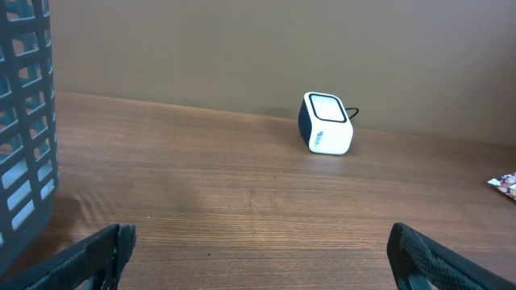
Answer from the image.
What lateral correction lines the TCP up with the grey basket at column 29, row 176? 19.6 centimeters to the left
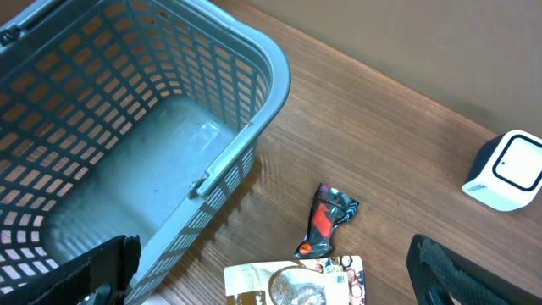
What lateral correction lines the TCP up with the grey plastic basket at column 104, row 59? 25.4 centimeters to the left
